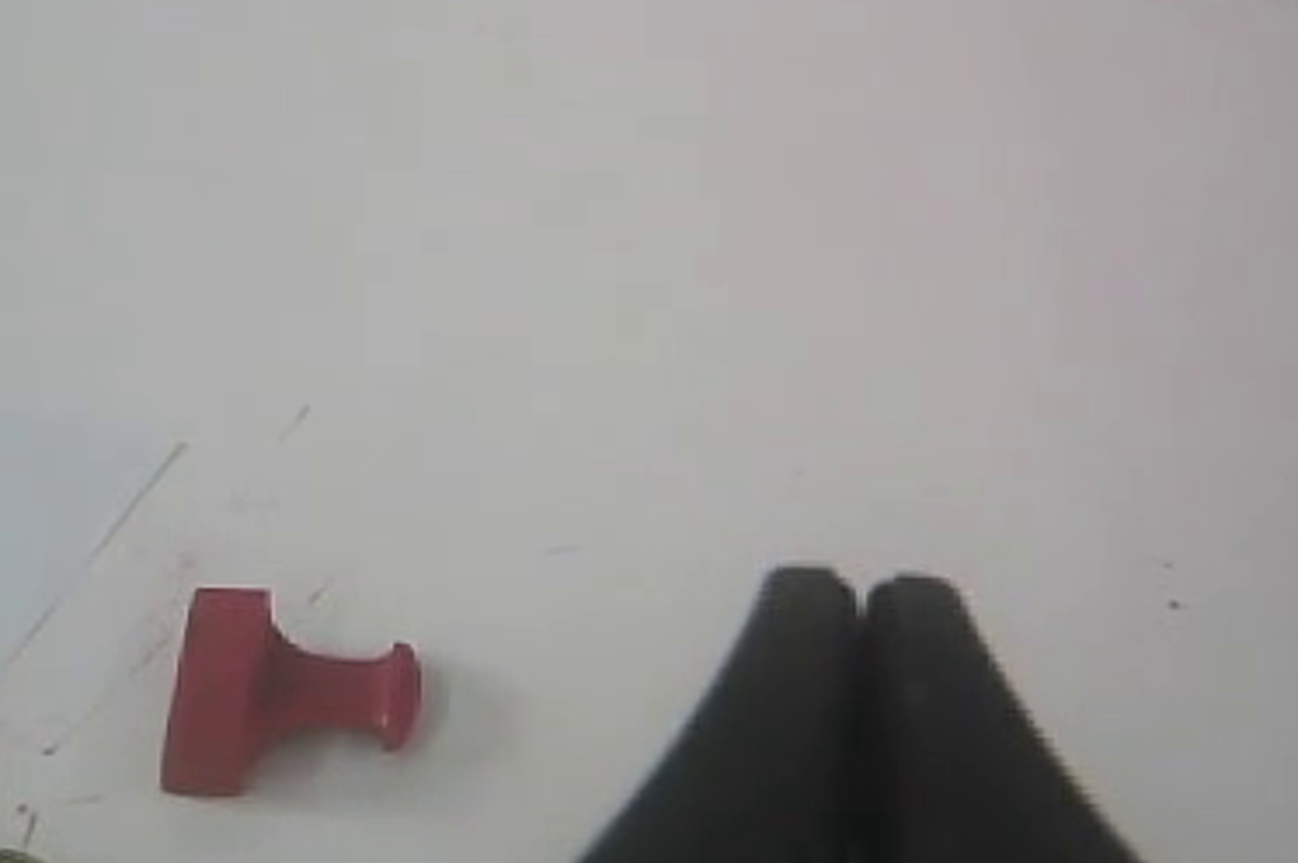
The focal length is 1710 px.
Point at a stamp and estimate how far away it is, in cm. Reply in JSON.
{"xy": [280, 694], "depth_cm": 39.6}
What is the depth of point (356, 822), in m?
0.388
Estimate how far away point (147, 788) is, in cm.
39.1
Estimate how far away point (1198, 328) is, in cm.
54.6
